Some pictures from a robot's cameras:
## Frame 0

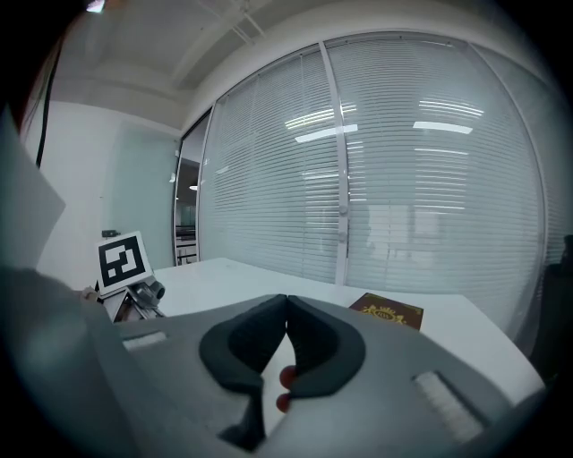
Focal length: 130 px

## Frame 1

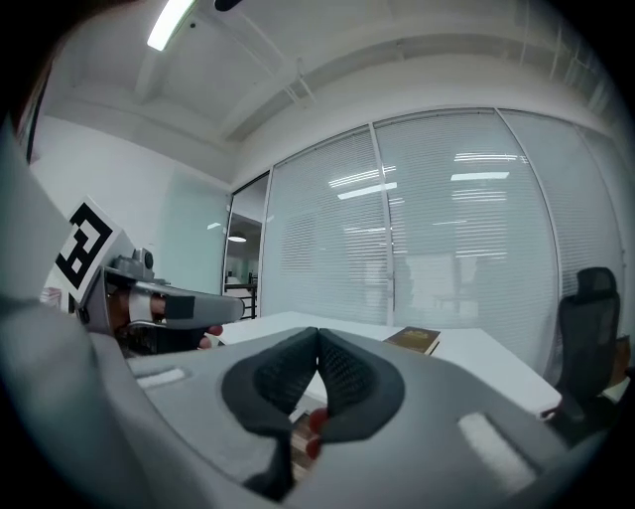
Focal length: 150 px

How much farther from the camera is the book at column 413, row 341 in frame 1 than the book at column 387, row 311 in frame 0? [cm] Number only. 18.6
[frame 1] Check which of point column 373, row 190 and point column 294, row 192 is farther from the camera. point column 294, row 192
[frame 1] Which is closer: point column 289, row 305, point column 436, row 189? point column 436, row 189
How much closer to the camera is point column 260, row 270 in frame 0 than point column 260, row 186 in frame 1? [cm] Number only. 114.4
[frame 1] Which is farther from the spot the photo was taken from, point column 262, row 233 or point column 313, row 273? point column 262, row 233
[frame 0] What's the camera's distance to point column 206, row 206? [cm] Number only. 94.9
